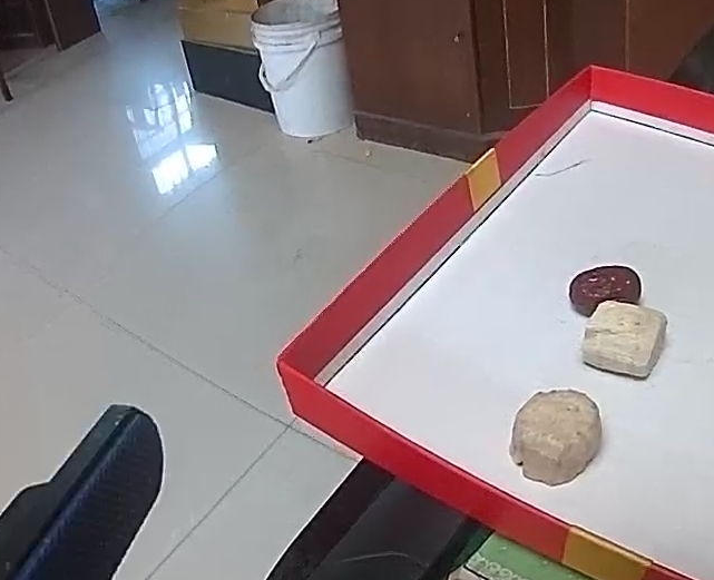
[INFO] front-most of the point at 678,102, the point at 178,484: The point at 678,102.
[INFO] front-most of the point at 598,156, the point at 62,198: The point at 598,156.
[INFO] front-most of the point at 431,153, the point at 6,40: The point at 431,153.
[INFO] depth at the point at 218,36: 2.2 metres.
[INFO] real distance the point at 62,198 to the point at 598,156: 2.0 metres.
